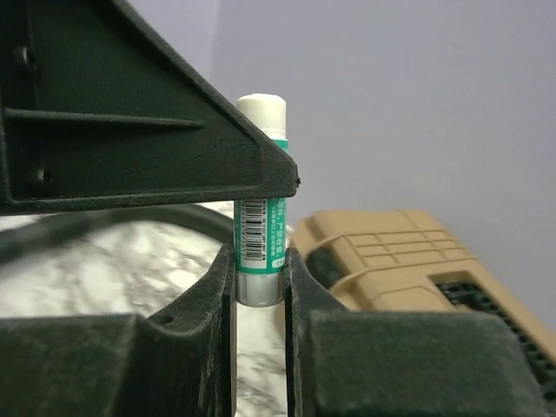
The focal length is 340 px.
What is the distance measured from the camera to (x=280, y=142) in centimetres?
11.8

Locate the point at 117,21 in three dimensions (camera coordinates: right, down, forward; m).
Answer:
(-0.045, -0.052, 0.092)

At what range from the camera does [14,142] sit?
0.08 meters

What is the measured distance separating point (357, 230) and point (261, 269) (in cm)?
31.4

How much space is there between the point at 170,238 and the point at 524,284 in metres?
0.58

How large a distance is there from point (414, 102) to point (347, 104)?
11.5cm

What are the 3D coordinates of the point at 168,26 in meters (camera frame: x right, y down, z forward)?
(-0.210, -0.346, 0.633)

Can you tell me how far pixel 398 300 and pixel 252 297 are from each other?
0.902ft

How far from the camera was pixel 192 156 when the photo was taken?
0.338 feet

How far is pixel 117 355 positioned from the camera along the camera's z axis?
0.104 feet

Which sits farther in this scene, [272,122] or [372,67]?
[372,67]

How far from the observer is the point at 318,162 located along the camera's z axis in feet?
2.20

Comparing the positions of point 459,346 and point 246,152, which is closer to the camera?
point 459,346

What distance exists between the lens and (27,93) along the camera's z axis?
8.7 cm

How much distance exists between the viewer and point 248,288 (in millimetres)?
98

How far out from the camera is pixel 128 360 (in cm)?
3.2

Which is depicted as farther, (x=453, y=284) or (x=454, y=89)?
(x=454, y=89)

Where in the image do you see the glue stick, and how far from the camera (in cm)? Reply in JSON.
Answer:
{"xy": [261, 235], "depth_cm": 12.0}
